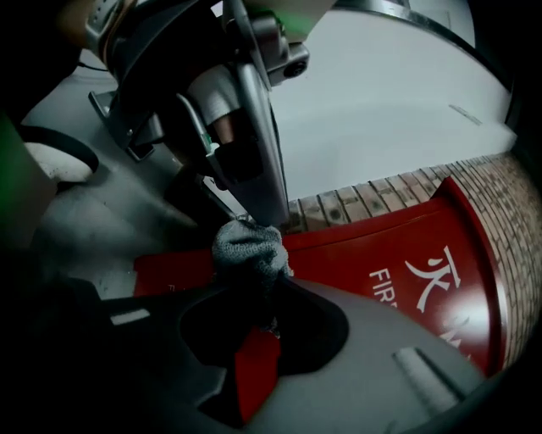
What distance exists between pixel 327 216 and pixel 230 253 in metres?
0.303

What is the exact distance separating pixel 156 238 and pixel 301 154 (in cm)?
44.7

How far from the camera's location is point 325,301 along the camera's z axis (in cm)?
5.4

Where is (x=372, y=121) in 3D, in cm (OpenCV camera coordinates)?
(29.4, -25.8, 25.8)

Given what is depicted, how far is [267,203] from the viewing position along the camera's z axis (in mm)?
74

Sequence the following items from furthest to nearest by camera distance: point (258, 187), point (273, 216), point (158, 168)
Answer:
point (158, 168) > point (273, 216) > point (258, 187)

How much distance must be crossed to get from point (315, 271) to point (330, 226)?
0.810 feet

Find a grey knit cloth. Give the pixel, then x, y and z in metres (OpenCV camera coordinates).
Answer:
[248,250], at (-0.017, 0.032, 0.104)

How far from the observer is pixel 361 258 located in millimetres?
93

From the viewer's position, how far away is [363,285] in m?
0.081

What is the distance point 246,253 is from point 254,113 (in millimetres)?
96

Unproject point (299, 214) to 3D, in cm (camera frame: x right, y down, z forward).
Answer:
(9.1, 0.4, 37.1)

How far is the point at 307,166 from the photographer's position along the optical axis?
320 millimetres

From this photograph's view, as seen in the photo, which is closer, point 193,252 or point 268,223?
point 268,223

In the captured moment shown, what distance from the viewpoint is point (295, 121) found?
281mm

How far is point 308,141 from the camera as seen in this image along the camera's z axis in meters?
0.280

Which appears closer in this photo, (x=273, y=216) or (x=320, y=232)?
(x=273, y=216)

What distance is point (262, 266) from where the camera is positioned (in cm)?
10.0
